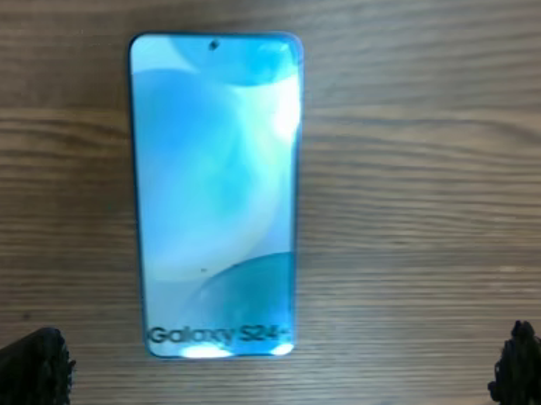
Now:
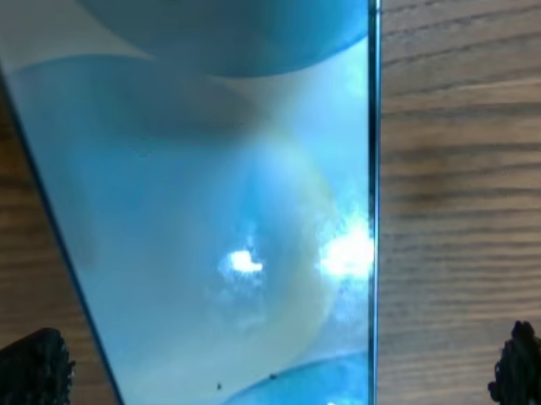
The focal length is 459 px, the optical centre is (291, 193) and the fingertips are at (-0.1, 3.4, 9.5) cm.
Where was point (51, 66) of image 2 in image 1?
[155, 73]
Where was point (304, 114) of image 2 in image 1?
[265, 108]
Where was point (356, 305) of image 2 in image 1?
[284, 225]
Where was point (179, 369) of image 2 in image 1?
[182, 254]
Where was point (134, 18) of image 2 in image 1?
[197, 55]
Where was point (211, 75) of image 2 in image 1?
[226, 83]
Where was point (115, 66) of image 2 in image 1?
[182, 76]
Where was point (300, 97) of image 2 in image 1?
[263, 99]
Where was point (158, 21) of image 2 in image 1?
[205, 58]
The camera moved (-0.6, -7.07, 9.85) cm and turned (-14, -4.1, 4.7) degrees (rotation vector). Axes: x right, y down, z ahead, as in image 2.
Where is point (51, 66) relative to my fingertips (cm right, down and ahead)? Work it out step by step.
In image 1: (155, 73)
Lens distortion: small
With the camera's turn undone = (155, 73) rotated by (14, 4.1, -4.7) degrees = (164, -42)
Disparity in x = 164 - 51 = 113 px
Pixels from centre = 164 - 291 = -127 px
Depth = (focal length * move right - pixels from centre * move ahead) / disparity = (459 * (-0.6) - (-127) * 9.85) / 113 = (-275.4 - (-1250.95)) / 113 = 975.55 / 113 = 8.6 cm
Right of the camera = (x - centre x) * depth / focal length = (51 - 291) * 8.6 / 459 = -4.5 cm
Down from the camera = (y - centre y) * depth / focal length = (66 - 193) * 8.6 / 459 = -2.4 cm
Offset = (right, down, depth) - fingertips = (-4.5, -2.4, 8.6) - (-0.1, 3.4, 9.5) = (-4.4, -5.8, -0.9) cm
Between the fingers? no
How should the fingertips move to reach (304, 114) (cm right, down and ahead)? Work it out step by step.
In image 1: (265, 108)
Lens distortion: small
With the camera's turn undone = (265, 108) rotated by (14, 4.1, -4.7) degrees = (285, -14)
Disparity in y = -14 - 114 = -128 px
Pixels from centre = -14 - 193 = -207 px
Depth = (focal length * move down - pixels from centre * move ahead) / disparity = (459 * (-7.07) - (-207) * 9.85) / (-128) = (-3245.13 - (-2038.95)) / (-128) = -1206.18 / (-128) = 9.4 cm
Right of the camera = (x - centre x) * depth / focal length = (304 - 291) * 9.4 / 459 = 0.3 cm
Down from the camera = (y - centre y) * depth / focal length = (114 - 193) * 9.4 / 459 = -1.6 cm
Offset = (right, down, depth) - fingertips = (0.3, -1.6, 9.4) - (-0.1, 3.4, 9.5) = (0.4, -5.0, -0.1) cm
Between the fingers? no
